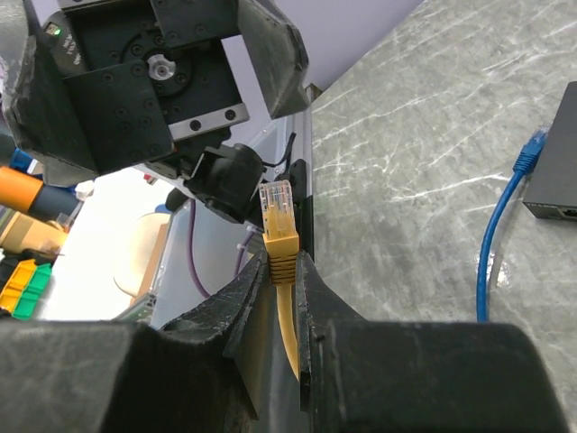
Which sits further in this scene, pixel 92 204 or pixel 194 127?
pixel 92 204

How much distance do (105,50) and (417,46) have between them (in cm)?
40.8

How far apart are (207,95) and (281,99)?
70mm

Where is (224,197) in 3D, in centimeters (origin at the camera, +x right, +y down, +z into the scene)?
(-8.2, -2.0, 41.6)

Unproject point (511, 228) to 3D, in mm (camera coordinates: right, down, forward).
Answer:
(165, 11, 268)

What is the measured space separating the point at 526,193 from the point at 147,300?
792 mm

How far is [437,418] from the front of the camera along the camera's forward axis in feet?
0.096

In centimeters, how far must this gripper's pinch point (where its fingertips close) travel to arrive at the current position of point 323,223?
30.9

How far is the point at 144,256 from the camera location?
1421 millimetres

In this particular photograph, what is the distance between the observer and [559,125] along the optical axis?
249mm

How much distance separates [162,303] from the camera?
75.9 centimetres

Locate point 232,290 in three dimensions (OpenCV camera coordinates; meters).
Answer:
(-0.018, 0.021, 0.099)

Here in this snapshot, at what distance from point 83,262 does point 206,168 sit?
6.373ft

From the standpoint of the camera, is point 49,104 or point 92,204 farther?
point 92,204

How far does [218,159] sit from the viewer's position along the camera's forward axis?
16.62 inches

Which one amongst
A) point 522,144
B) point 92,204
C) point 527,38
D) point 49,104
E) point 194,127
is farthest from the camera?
point 92,204

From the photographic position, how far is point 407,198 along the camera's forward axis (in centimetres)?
36.3

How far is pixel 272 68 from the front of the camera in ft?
0.475

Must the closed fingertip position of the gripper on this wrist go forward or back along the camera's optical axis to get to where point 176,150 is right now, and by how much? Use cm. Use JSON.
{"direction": "forward", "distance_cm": 4.3}

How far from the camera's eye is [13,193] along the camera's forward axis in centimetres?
216.0

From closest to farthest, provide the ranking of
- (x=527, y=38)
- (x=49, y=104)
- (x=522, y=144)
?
(x=49, y=104), (x=522, y=144), (x=527, y=38)

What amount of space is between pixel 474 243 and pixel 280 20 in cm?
24.1

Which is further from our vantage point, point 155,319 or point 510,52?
point 155,319

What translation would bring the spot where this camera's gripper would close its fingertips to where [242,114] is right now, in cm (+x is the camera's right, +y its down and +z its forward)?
(-2.4, -7.4, 4.9)

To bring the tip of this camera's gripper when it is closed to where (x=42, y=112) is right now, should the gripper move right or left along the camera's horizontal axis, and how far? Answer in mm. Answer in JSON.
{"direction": "left", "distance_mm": 78}

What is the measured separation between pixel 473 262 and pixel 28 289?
2.203 meters

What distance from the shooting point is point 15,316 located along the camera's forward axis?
5.790ft
